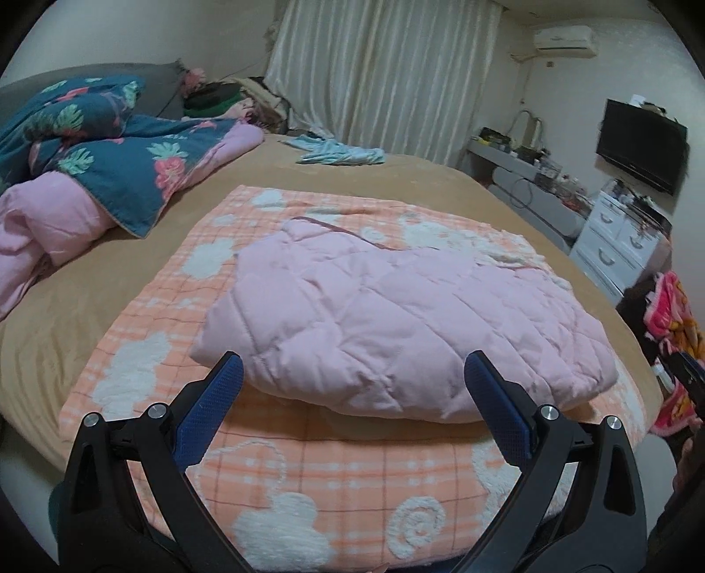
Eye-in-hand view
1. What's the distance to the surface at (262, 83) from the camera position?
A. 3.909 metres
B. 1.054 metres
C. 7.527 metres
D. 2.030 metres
D.
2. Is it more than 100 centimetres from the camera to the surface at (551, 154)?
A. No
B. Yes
B.
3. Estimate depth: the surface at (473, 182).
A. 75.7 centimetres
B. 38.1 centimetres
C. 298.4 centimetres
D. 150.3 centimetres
D.
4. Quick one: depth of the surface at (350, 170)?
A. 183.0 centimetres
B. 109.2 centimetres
B.
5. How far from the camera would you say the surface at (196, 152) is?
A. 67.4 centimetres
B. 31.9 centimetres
A.
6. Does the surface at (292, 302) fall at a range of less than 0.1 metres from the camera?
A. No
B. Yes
A.
